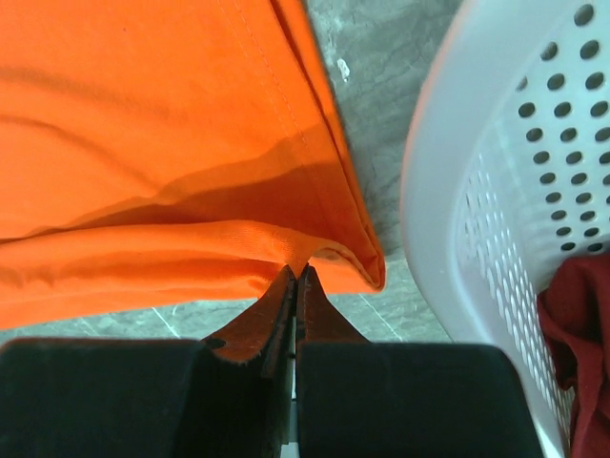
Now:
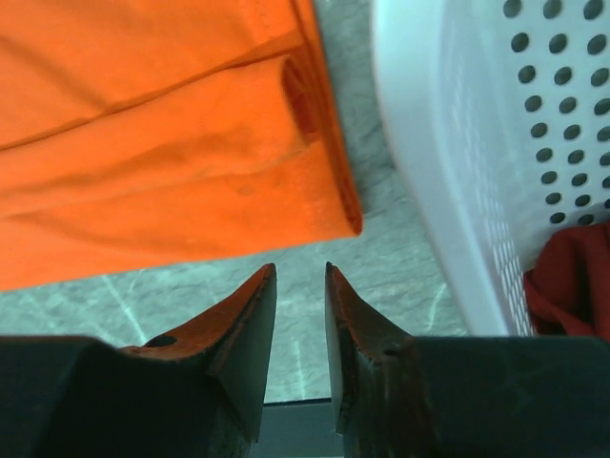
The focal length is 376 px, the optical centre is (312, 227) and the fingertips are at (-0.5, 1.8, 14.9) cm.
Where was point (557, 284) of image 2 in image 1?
[567, 309]
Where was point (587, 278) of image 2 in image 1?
[596, 303]
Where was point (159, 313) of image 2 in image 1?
[200, 330]
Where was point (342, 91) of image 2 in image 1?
[362, 152]
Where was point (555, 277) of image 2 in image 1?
[565, 302]
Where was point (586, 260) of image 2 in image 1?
[595, 288]
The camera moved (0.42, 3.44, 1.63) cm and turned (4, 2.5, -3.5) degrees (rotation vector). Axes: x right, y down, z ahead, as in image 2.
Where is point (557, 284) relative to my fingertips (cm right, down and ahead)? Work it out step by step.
Match in image 1: (567, 309)
Lens distortion: small
With the camera's turn undone = (567, 309) rotated by (-4, -2.5, 3.5) degrees = (542, 349)
Shift in y = 349 - 284 = 65 px
Pixels from centre = 349 - 227 = 122 px
Depth = (focal length * move down - pixels from centre * move ahead) / shift = (376 * 3.44 - 122 * 1.63) / 65 = (1293.44 - 198.86) / 65 = 1094.58 / 65 = 16.8 cm
Right of the camera: about 11.1 cm
Down from the camera: about 2.6 cm
Offset = (right, down, depth) - fingertips = (11.1, 2.6, 16.8) - (-0.5, 1.8, 14.9) = (11.6, 0.8, 1.9) cm
Would the fingertips close on that exact spot? no
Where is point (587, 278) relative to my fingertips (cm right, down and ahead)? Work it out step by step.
Match in image 1: (596, 303)
Lens distortion: small
With the camera's turn undone = (596, 303) rotated by (-4, -2.5, 3.5) degrees = (570, 345)
Shift in y = 345 - 278 = 67 px
Pixels from centre = 345 - 227 = 118 px
Depth = (focal length * move down - pixels from centre * move ahead) / shift = (376 * 3.44 - 118 * 1.63) / 67 = (1293.44 - 192.34) / 67 = 1101.1 / 67 = 16.4 cm
Right of the camera: about 12.2 cm
Down from the camera: about 2.3 cm
Offset = (right, down, depth) - fingertips = (12.2, 2.3, 16.4) - (-0.5, 1.8, 14.9) = (12.7, 0.5, 1.5) cm
Would the fingertips close on that exact spot? no
